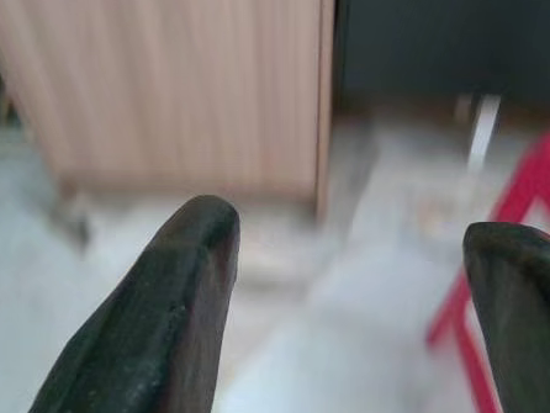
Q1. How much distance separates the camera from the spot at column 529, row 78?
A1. 960 mm.

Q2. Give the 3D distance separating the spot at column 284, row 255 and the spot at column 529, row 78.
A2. 608 mm.

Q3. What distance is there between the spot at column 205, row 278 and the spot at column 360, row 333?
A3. 824 mm.

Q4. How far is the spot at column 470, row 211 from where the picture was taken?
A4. 1090 mm.

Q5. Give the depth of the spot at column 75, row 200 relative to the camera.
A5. 1141 mm.

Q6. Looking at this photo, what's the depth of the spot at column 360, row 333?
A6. 856 mm.

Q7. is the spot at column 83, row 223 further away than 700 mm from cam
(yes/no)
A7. Yes.

